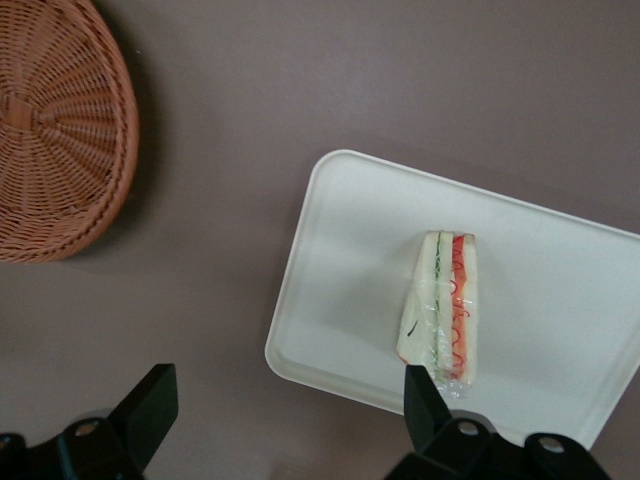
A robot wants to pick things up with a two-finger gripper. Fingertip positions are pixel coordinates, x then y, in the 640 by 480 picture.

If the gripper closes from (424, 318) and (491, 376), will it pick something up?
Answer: No

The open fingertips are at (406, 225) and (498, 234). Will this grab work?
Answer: No

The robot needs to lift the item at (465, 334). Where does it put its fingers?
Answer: [[398, 327], [497, 341]]

